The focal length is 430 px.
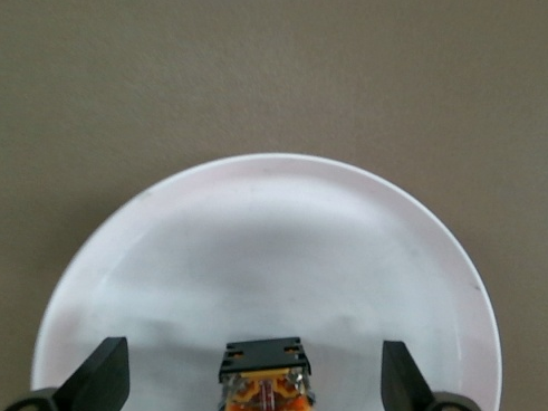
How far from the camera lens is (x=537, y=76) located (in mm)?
187

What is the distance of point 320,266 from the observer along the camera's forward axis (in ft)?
0.608

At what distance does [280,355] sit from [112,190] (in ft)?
0.317

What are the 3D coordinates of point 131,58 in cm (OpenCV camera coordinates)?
(-5.9, -6.1, 17.8)

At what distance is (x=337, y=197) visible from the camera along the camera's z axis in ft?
0.584

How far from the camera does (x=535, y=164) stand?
0.625ft

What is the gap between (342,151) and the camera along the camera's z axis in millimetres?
186

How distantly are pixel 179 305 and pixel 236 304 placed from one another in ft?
0.078

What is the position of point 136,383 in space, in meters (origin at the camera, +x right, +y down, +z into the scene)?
(-0.058, 0.075, 0.186)

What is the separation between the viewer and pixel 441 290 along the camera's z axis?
0.181 m

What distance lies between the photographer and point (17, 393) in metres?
0.188

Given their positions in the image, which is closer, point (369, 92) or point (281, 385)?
point (281, 385)

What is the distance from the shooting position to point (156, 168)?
183 millimetres

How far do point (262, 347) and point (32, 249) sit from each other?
0.104 meters

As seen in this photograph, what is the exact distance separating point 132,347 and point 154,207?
0.062m

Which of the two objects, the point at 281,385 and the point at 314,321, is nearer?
the point at 281,385

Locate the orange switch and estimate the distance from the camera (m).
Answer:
[265, 399], 0.156 m
